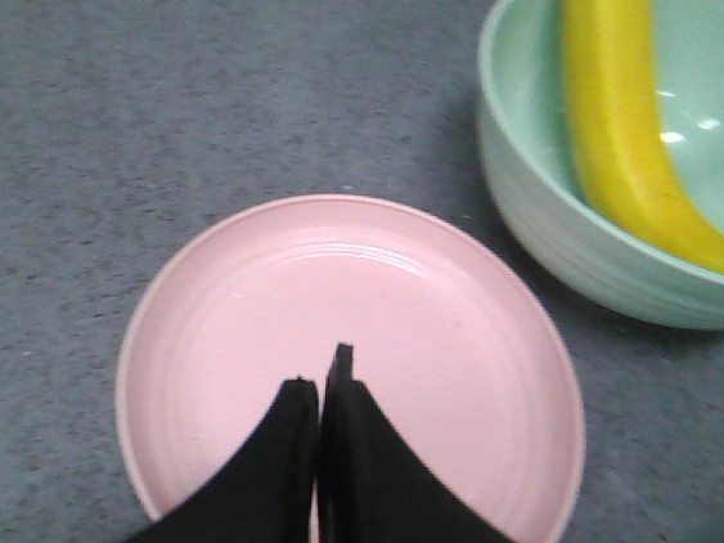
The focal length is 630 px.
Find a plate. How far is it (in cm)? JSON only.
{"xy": [462, 359], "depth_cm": 30.4}
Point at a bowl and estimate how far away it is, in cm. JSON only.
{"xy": [630, 277], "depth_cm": 24.8}
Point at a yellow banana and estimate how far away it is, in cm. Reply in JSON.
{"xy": [625, 167], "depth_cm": 31.2}
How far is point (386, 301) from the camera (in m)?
0.317
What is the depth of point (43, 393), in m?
0.286
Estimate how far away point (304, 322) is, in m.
0.309
